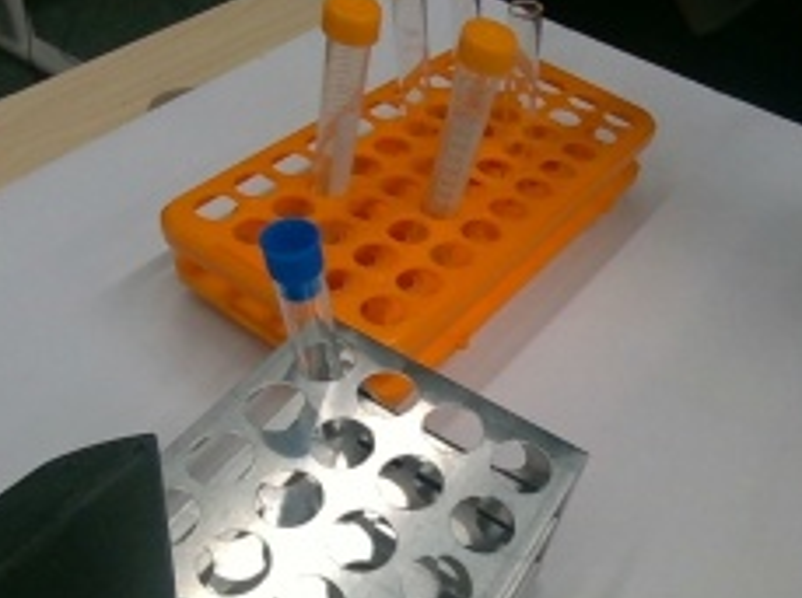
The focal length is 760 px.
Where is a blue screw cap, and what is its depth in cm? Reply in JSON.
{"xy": [292, 236], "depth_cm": 20.0}
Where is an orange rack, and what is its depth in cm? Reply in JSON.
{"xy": [425, 274], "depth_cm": 31.1}
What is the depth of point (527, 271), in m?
0.36
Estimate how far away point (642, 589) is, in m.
0.29
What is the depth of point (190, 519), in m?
0.20
